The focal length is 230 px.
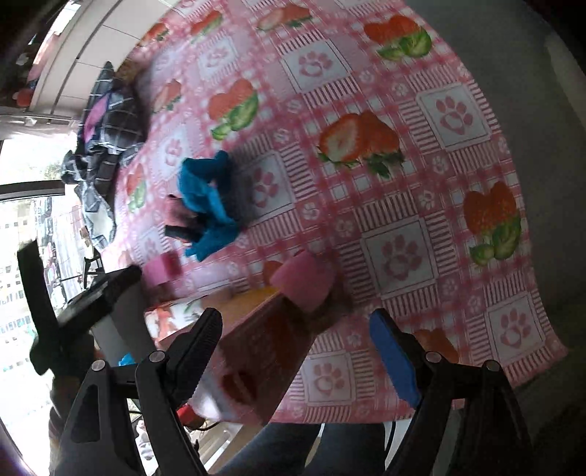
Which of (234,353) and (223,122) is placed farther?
(223,122)

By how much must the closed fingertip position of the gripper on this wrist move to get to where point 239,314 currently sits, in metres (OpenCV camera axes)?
(-0.048, 0.018, 0.053)

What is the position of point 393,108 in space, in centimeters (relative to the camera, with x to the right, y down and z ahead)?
(10.4, -15.1, 19.0)

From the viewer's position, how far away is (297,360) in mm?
192

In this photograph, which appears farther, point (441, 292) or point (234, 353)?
point (441, 292)

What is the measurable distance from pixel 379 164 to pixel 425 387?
204mm

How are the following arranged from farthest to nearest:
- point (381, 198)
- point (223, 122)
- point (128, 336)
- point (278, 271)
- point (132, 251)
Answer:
point (132, 251)
point (128, 336)
point (223, 122)
point (381, 198)
point (278, 271)

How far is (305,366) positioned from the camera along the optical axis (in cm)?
27.1

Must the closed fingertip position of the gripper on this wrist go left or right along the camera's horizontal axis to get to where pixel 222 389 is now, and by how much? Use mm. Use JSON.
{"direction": "left", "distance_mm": 50}

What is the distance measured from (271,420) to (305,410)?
61mm

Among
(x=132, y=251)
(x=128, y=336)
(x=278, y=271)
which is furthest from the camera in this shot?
(x=132, y=251)

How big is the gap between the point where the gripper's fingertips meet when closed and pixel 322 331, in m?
0.14

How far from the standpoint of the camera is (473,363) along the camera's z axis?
0.17 meters

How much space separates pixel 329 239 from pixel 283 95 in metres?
0.18

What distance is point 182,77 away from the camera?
0.882 ft

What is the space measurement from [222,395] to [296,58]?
1.175 ft

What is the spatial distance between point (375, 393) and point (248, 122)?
0.36 meters

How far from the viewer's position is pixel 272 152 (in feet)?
0.80

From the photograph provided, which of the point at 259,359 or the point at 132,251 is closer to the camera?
the point at 259,359

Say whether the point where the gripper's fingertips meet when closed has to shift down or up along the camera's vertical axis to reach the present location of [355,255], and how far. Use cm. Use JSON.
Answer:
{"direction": "up", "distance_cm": 3.1}

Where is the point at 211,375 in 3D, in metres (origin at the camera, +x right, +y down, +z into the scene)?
(-0.055, 0.083, 0.125)

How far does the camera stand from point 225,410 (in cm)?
12.9

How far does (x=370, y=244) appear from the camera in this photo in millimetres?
224

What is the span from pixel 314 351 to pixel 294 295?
122 mm

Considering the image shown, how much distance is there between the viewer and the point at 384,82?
186 millimetres

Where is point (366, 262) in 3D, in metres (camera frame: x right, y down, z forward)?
(0.074, 0.013, 0.229)

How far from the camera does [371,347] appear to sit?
0.778ft
